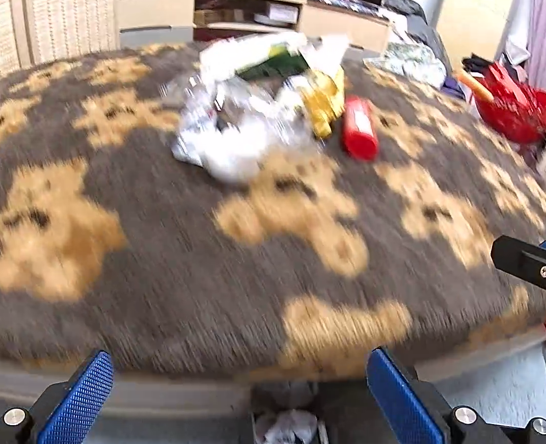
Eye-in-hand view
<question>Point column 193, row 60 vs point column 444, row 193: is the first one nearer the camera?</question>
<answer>No.</answer>
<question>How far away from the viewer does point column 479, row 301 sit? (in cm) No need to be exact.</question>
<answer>About 19 cm.</answer>
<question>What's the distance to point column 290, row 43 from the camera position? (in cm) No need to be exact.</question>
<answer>About 24 cm.</answer>
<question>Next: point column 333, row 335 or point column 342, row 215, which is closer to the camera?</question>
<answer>Point column 333, row 335.</answer>
